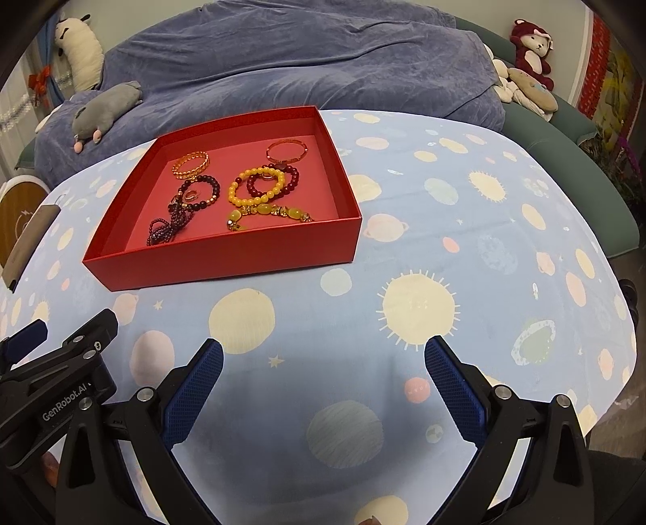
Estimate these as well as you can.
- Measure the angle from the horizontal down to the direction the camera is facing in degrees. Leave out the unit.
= 55
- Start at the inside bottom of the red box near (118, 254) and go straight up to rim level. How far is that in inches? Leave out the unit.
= 2
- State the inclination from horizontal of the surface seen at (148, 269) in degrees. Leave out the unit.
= 90
